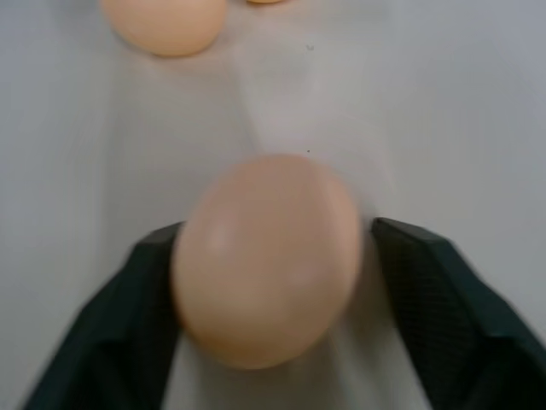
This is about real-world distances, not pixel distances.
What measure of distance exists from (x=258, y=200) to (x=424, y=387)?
0.176 feet

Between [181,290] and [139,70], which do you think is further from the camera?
[139,70]

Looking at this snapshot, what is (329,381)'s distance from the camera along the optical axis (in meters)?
0.08

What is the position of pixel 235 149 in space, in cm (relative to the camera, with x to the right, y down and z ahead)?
(-1.1, -2.0, 12.0)

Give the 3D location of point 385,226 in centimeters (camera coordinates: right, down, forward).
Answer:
(3.1, 0.6, 9.0)

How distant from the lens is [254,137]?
0.401 feet

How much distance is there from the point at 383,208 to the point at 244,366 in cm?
6.3

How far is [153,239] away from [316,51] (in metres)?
0.11

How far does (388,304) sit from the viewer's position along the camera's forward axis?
0.283ft

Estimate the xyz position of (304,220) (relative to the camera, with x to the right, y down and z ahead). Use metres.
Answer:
(0.008, 0.003, 0.072)

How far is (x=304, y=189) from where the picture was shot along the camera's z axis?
0.250ft

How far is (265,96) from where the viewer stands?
0.13m

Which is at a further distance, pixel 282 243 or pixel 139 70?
pixel 139 70

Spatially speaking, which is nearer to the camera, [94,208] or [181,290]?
[181,290]

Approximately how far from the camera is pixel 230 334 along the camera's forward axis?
6.9 centimetres

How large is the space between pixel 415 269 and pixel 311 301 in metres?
0.03

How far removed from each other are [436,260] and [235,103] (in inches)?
3.64

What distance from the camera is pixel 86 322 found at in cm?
6.3

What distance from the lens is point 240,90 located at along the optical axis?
5.26 inches

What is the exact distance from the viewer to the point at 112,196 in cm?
11.3
